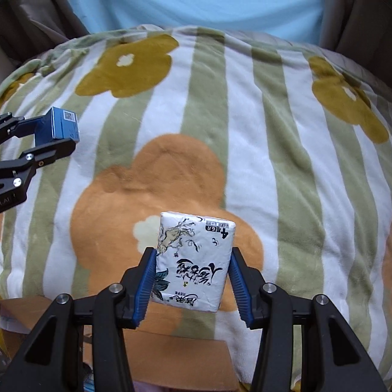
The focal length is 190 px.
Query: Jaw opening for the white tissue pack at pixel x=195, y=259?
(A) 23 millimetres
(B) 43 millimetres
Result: B
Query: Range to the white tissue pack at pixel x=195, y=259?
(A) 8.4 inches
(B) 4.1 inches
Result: B
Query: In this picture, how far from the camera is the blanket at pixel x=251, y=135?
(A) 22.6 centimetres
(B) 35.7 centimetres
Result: A
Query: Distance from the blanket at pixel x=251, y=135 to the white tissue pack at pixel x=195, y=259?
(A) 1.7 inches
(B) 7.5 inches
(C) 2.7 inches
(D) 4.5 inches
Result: B
